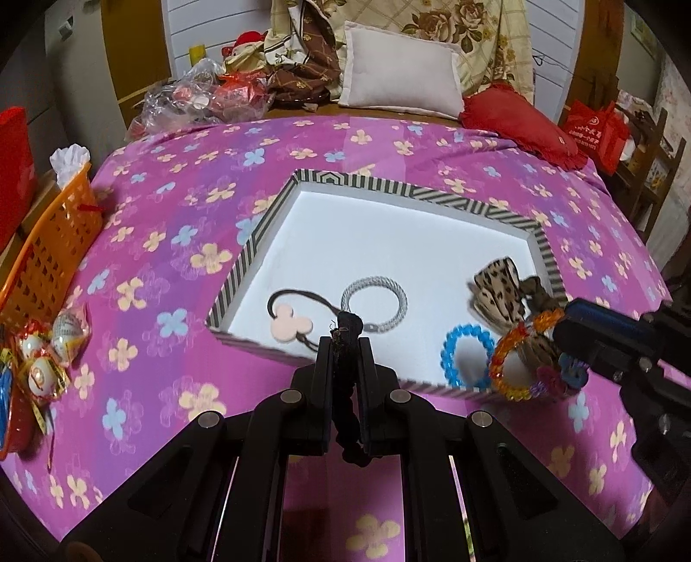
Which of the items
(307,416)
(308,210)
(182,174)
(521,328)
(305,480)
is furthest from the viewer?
(182,174)

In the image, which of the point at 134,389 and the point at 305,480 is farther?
the point at 134,389

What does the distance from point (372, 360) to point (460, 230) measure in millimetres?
260

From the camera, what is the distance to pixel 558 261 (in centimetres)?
28.6

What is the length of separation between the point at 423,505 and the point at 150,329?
280 mm

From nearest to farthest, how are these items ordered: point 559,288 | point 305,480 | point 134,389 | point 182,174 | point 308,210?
1. point 305,480
2. point 134,389
3. point 559,288
4. point 308,210
5. point 182,174

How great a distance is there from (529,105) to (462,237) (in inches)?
29.11

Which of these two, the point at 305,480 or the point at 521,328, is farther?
the point at 305,480

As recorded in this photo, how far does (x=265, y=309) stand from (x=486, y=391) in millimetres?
197

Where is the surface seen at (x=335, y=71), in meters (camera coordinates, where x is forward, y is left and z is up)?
(0.621, 0.019, 0.640)

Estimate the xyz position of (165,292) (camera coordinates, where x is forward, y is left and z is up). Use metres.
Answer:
(0.245, 0.193, -0.011)

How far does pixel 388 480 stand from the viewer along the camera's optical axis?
155 millimetres

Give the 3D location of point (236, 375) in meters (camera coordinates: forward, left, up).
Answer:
(0.201, 0.089, -0.077)

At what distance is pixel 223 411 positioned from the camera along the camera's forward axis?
0.183 meters

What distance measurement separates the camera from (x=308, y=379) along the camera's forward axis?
9.4 cm

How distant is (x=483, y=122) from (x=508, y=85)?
0.339 m

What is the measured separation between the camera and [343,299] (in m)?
0.239

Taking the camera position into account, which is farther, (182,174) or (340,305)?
(182,174)

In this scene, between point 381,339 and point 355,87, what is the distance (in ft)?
2.503

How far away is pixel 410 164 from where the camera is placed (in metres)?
0.372

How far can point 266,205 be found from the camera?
32.7 cm

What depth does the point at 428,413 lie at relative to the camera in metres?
0.070

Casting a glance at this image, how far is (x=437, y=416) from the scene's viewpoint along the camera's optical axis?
0.068 metres
